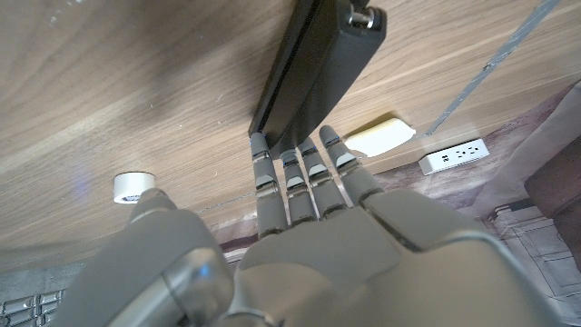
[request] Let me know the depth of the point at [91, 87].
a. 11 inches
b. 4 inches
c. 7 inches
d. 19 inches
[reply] b
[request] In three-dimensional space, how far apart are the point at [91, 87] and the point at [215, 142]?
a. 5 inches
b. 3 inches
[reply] b
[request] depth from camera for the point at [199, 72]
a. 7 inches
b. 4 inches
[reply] b
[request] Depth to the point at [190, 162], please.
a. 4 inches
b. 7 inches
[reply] b
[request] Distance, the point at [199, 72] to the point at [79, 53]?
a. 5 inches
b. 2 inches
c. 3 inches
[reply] b
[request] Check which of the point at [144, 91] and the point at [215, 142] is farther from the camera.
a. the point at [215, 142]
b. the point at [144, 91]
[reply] a
